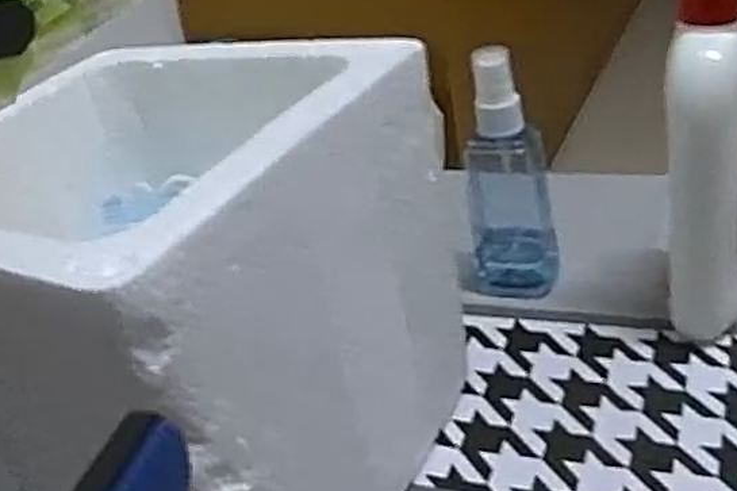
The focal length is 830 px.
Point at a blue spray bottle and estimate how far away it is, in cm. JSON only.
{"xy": [510, 180], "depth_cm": 41.4}
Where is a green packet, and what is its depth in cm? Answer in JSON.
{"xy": [48, 11], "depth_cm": 23.0}
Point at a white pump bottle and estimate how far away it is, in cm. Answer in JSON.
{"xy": [710, 139], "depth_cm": 33.6}
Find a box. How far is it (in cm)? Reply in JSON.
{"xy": [223, 356], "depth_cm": 20.6}
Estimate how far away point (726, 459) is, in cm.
31.5
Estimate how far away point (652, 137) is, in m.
2.392
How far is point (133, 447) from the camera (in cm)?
9.8
